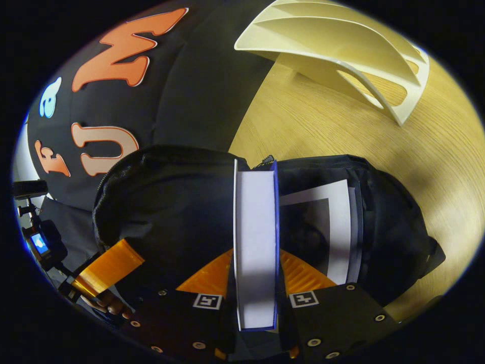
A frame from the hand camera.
In this image, the surface at (143,96) is behind the surface at (336,97) by roughly 15.7 cm.
Relative to the camera, the thick blue-covered book at (256,237) sits at a depth of 11.8 cm.
The scene depth at the surface at (214,71) is 37.1 cm.
By my estimate, the surface at (265,180) is 13.5 cm from the camera.
Seen from the camera, the surface at (199,133) lies at a depth of 55.9 cm.
From the lens, the surface at (310,111) is about 27.2 cm away.
The surface at (243,116) is at a depth of 55.3 cm.
